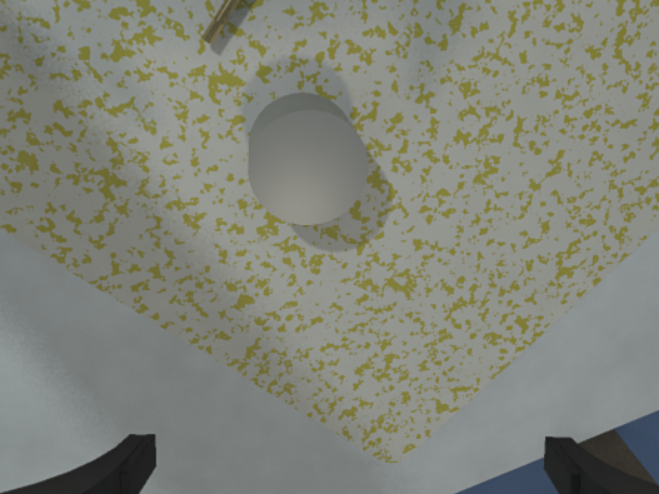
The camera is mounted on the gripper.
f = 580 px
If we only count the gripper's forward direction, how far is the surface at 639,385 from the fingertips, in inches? Roughly 8.3 in ahead of the tips.
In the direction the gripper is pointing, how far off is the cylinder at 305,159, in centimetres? Close to 9.3 cm.
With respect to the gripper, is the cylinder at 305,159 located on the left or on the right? My answer: left.
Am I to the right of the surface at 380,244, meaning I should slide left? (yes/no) no
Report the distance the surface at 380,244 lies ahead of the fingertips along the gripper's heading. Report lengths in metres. 0.151 m forward.
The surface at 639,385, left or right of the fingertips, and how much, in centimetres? Looks like 18.9 cm right.
